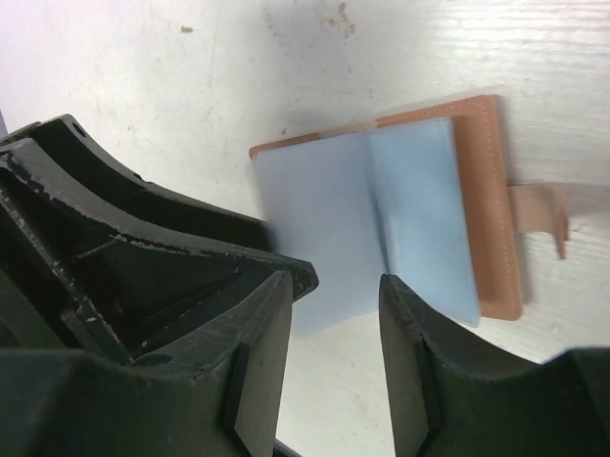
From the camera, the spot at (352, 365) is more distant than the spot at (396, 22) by 10.1 centimetres.
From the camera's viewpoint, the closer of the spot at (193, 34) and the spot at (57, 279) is the spot at (57, 279).
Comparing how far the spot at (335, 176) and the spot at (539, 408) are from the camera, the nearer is the spot at (539, 408).
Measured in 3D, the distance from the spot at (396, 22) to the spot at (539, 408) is 19.4 centimetres.
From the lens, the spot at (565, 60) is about 15.4 centimetres away.
